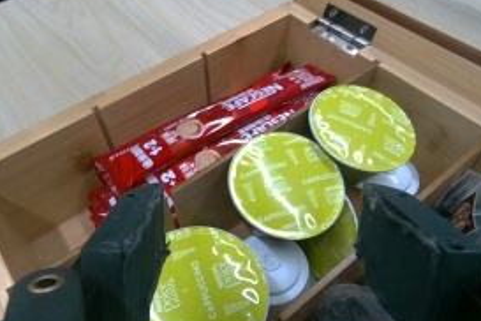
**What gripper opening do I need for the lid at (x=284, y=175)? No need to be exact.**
Roughly 5 centimeters.

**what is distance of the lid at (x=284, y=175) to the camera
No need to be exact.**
Roughly 17 centimeters.

